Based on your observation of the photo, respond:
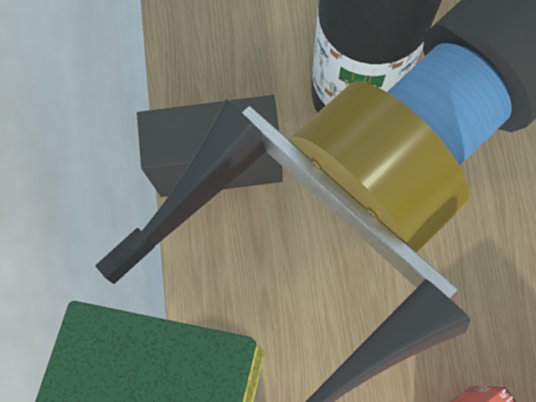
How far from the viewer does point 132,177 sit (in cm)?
101.4

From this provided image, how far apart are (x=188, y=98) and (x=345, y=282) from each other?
238mm

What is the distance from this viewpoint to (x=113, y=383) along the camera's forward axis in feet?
0.933

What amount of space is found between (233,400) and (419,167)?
11.8 centimetres

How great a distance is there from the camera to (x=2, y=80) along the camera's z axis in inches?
20.83

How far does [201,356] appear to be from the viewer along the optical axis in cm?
28.2

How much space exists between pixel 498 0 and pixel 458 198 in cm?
8.9

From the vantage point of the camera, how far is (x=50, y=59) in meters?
0.666

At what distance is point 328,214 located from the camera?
656 mm

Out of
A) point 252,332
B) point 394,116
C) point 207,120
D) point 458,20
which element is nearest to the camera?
point 394,116

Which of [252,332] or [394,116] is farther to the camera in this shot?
[252,332]

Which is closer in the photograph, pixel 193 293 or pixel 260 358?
pixel 260 358

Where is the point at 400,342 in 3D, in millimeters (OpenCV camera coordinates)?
(52, 56, 271)

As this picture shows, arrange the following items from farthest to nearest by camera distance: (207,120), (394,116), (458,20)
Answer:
(207,120), (458,20), (394,116)

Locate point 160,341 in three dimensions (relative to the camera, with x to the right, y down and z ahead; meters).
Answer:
(-0.045, 0.058, 0.288)

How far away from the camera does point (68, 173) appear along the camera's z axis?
0.679 meters

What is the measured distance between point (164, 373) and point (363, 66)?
1.062 feet

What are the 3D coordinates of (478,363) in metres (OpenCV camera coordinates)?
(0.188, 0.145, 0.619)

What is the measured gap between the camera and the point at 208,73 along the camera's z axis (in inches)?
27.34

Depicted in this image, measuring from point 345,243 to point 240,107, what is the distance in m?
0.166

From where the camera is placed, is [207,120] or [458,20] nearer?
[458,20]

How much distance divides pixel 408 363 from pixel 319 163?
371mm

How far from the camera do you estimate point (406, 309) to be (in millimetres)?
275
